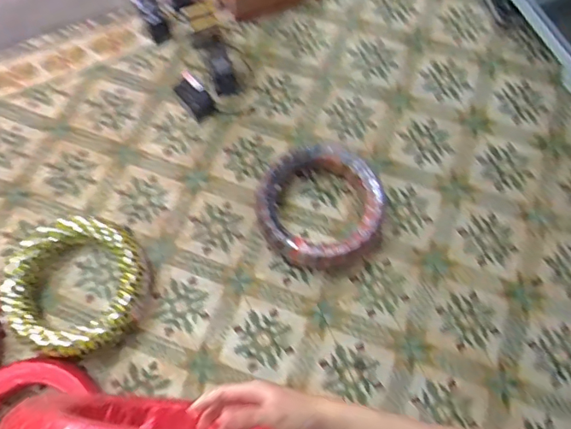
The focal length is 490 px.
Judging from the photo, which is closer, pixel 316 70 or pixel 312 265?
pixel 312 265

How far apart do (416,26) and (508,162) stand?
0.686 meters

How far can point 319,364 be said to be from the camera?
145.6 centimetres

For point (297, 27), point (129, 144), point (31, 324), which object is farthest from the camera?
point (297, 27)

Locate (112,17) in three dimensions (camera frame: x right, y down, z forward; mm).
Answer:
(-693, -786, 1921)

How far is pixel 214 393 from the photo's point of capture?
545mm

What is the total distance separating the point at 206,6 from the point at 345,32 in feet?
1.773

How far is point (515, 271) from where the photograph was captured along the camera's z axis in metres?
1.533

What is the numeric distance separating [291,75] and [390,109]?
39.6 cm

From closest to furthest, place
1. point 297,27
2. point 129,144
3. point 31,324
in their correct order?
point 31,324 → point 129,144 → point 297,27

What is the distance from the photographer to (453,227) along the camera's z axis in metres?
1.599

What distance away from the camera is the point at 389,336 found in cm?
144.9

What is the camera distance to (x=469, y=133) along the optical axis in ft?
5.738

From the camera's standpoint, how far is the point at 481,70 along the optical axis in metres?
1.850

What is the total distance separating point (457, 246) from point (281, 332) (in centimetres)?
62.0

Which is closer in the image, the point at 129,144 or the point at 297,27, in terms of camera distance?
the point at 129,144

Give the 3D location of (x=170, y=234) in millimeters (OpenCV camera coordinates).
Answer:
(-383, 67, 1605)

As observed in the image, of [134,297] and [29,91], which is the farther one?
[29,91]

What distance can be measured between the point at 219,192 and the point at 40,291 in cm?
65.2

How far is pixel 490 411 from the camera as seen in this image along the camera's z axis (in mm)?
1387

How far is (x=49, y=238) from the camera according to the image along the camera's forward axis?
58.29 inches

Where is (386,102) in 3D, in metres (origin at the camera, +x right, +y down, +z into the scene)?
(0.370, -0.413, 1.812)

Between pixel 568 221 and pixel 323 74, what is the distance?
0.978 meters
